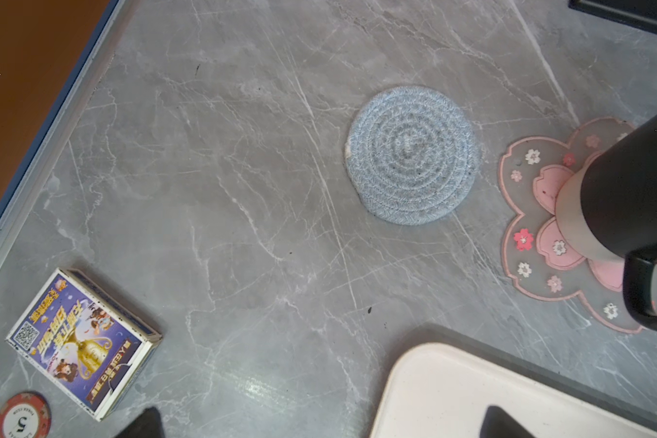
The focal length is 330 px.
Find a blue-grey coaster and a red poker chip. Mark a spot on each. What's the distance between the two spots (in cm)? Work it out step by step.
Blue-grey coaster: pixel (413, 154), depth: about 25.9 cm
Red poker chip: pixel (22, 424), depth: about 23.8 cm
Offset across the image: about 34.7 cm
Depth offset = 25.9 - 23.8 = 2.1 cm
Straight-line distance = sqrt(offset across the image^2 + depth offset^2) = sqrt(34.7^2 + 2.1^2) = 34.8 cm
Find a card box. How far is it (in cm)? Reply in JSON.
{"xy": [84, 343], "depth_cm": 23.0}
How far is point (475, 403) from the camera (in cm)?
22.9
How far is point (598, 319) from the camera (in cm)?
23.6
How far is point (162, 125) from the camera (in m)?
0.277
